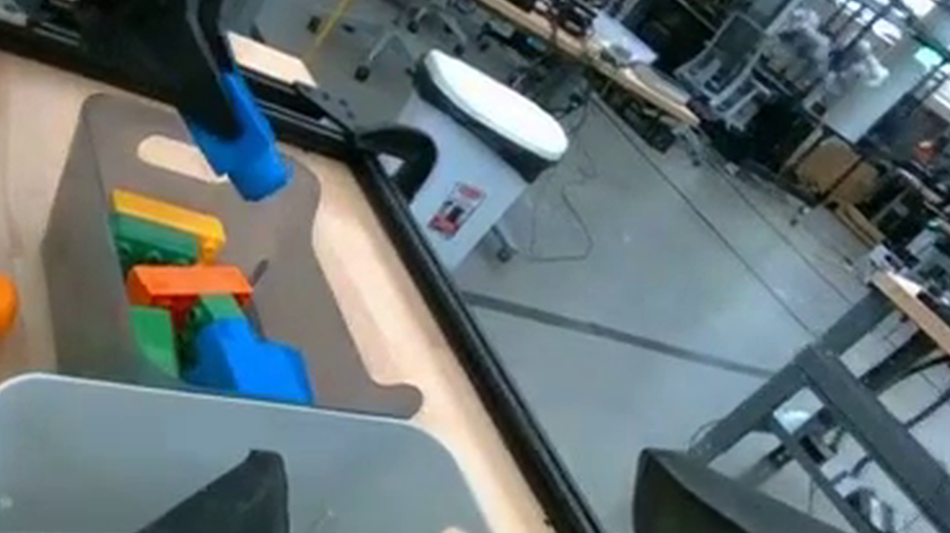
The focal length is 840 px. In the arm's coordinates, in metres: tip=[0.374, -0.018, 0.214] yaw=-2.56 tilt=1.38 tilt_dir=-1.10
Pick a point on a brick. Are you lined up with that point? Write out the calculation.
Brick: at (234, 138)
Where the gripper would land, going straight down: below the picture
Gap right in the picture ≈ -0.038 m
Gap up in the picture ≈ 0.303 m
Picture right, in the arm's axes = (cos(yaw), sin(yaw)) = (cos(-2.56), sin(-2.56)) = (-0.836, -0.549)
Picture up, in the arm's axes = (-sin(yaw), cos(yaw)) = (0.549, -0.836)
Move = gap right × picture right + gap up × picture up = -0.038 × (-0.836, -0.549) + 0.303 × (0.549, -0.836) = (0.198, -0.232) m
Target = tip + move = (0.374, -0.018) + (0.198, -0.232) = (0.572, -0.250) m
Distance to move = √(0.198² + (-0.232)²) = 0.305 m
Lined up (within 0.02 m)? 0.305 ≥ 0.02, so no
